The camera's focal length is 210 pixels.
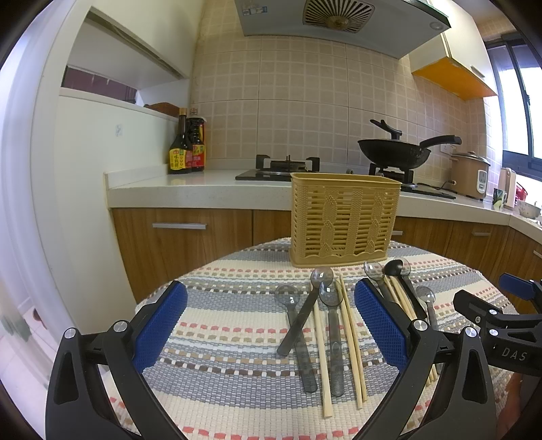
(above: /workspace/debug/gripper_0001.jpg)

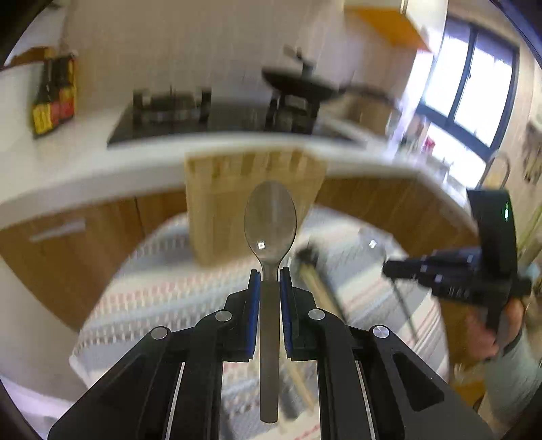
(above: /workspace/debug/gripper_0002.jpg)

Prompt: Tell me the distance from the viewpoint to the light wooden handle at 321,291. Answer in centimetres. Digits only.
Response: 29.6

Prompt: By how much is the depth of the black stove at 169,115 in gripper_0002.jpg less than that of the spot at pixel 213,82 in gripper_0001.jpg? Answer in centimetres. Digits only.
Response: 44.4

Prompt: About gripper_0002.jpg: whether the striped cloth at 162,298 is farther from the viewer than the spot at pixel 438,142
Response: No.

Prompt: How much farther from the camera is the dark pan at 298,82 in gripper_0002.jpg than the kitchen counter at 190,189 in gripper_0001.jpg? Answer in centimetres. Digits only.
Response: 8.8

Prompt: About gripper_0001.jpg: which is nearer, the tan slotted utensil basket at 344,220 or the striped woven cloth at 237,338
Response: striped woven cloth

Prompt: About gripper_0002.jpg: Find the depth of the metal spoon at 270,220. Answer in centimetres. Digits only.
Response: 14.7

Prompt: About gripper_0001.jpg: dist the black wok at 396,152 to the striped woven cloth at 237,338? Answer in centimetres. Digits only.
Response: 73.2

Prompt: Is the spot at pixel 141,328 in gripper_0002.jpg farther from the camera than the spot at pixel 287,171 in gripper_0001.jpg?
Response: No.

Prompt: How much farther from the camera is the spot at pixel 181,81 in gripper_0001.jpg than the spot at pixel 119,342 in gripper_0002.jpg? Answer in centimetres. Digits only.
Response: 64.3

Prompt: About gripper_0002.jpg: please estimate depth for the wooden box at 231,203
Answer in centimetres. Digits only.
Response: 21.4

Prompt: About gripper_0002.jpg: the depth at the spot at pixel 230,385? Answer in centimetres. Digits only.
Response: 17.9

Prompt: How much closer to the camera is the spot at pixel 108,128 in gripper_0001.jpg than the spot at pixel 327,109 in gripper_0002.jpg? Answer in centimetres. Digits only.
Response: 66.3

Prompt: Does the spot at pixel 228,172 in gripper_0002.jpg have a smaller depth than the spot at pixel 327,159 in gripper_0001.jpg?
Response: Yes.

